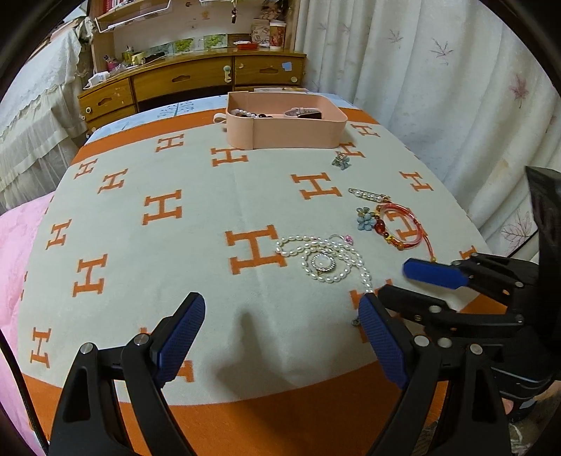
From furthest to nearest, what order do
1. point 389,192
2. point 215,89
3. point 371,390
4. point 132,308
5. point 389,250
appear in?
point 215,89 → point 389,192 → point 389,250 → point 132,308 → point 371,390

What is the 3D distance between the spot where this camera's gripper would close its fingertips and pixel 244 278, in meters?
0.046

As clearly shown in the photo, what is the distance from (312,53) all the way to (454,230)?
102.2cm

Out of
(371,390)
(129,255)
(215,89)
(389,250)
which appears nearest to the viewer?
(371,390)

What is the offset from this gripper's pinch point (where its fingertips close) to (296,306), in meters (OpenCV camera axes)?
(0.013, 0.017, 0.027)

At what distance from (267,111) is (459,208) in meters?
0.371

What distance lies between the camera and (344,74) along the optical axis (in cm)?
60.6

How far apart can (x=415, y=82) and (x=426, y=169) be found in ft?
0.760

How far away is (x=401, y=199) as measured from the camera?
0.242 metres

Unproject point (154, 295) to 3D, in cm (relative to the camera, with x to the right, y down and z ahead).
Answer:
(-10.2, 4.7, 15.1)

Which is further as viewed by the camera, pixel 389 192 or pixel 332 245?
pixel 389 192

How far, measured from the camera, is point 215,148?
0.273 meters

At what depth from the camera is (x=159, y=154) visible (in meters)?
0.263

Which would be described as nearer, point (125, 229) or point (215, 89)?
point (125, 229)

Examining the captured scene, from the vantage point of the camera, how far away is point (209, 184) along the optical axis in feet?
0.748

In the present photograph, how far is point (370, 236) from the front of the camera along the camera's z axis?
20.3 centimetres

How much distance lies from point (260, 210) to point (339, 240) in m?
0.081

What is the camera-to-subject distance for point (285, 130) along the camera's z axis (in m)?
0.259

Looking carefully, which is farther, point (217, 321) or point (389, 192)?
point (389, 192)

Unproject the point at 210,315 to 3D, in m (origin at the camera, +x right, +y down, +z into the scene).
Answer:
(-0.051, 0.058, 0.148)

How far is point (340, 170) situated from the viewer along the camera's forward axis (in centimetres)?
26.3

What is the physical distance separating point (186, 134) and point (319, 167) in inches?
8.66

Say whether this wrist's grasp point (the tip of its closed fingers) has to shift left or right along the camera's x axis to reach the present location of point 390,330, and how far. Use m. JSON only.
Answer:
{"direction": "right", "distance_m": 0.047}

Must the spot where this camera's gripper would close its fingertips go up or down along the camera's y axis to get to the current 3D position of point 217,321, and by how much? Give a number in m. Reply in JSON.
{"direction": "down", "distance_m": 0.027}

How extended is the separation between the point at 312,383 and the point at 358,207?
0.593 ft

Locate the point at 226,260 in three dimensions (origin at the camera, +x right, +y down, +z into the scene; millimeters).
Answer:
(-44, 19, 176)

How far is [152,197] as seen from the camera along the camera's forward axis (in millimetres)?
213
